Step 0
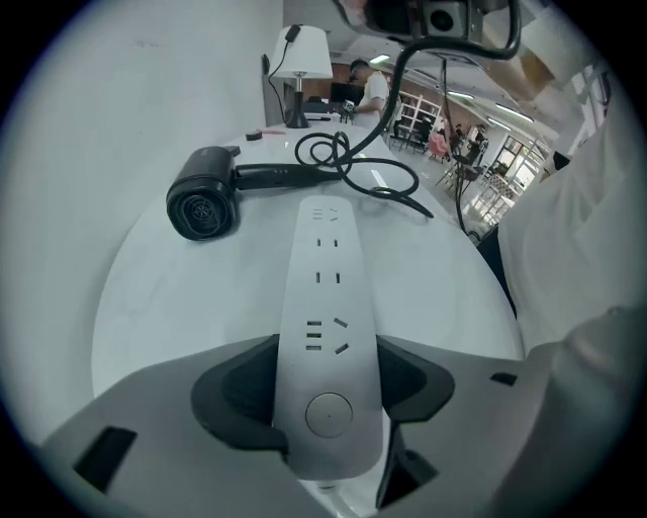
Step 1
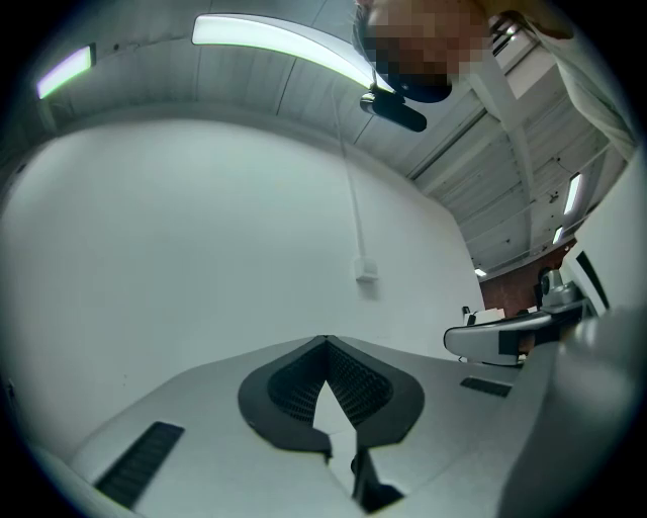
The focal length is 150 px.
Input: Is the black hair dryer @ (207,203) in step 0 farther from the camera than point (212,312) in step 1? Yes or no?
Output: No
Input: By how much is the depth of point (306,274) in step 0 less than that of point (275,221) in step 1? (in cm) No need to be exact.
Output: 44 cm
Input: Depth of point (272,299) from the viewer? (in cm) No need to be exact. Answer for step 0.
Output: 11 cm
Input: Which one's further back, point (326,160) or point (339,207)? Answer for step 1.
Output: Point (326,160)
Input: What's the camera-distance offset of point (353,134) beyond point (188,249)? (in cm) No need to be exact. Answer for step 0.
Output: 33 cm
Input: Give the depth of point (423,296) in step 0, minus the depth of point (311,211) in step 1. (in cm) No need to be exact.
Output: -51 cm
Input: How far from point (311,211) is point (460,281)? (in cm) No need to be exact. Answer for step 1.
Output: 141 cm
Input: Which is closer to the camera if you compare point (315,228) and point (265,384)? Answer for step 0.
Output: Point (265,384)
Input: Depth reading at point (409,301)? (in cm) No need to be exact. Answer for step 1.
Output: 68 cm
